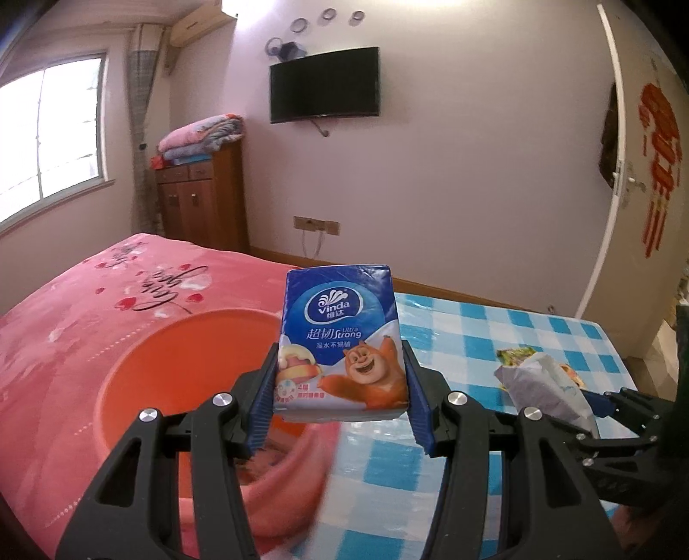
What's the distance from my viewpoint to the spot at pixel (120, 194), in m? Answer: 1.708 m
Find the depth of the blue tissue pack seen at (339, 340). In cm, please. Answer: 10.6 cm
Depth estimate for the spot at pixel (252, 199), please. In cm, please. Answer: 189.0 cm
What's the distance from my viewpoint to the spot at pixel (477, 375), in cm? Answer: 33.7 cm
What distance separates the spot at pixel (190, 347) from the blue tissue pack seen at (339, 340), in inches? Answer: 9.2 in
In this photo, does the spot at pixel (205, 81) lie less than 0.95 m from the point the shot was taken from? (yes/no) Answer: no
